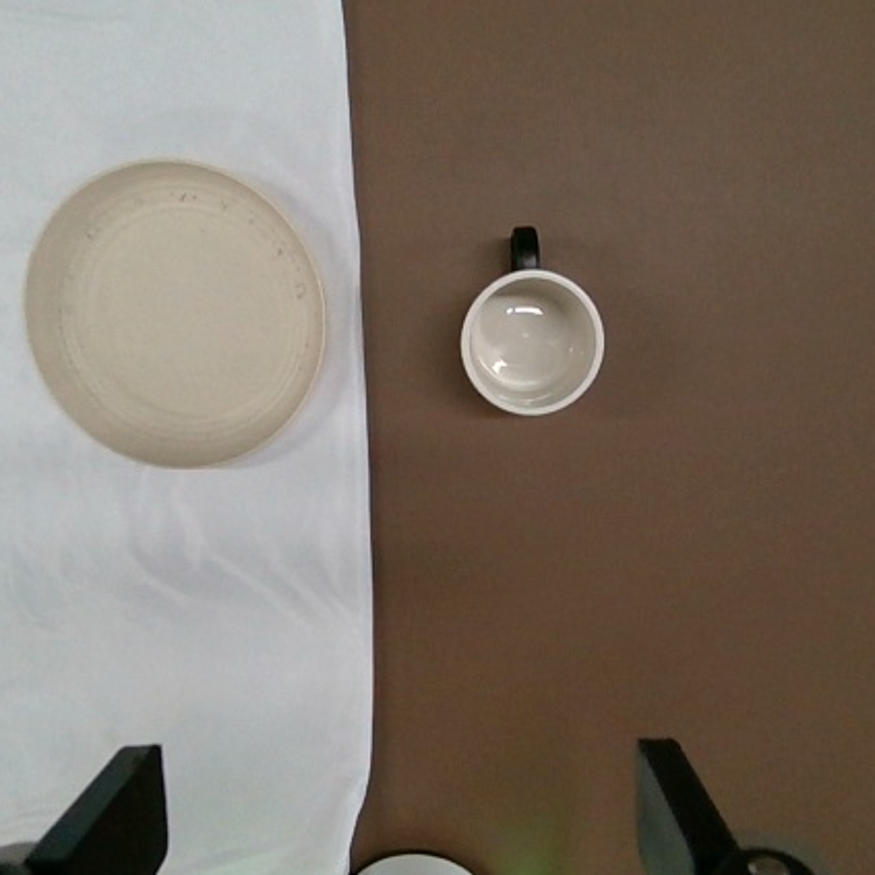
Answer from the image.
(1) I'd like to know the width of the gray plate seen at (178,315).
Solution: Approximately 22.9 cm.
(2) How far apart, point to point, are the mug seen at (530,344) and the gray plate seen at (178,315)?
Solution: Approximately 26.9 cm.
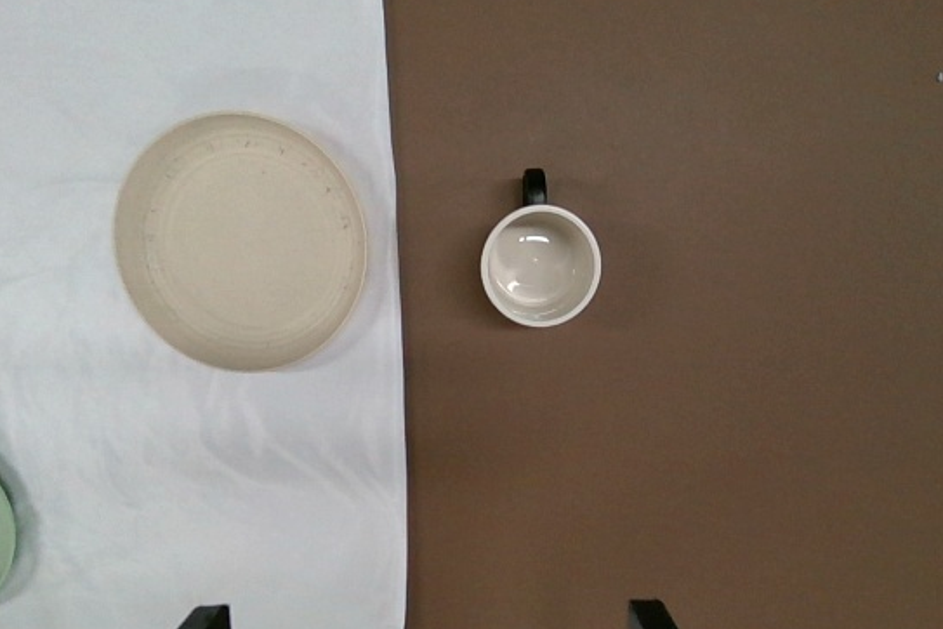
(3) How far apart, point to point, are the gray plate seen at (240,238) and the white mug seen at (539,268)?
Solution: Approximately 27.2 cm.
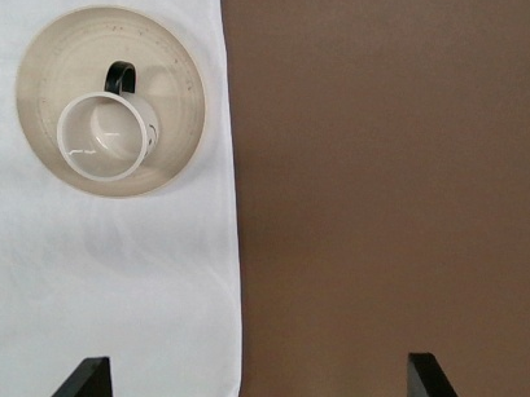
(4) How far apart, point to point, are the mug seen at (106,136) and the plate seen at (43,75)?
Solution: Approximately 10.1 cm.
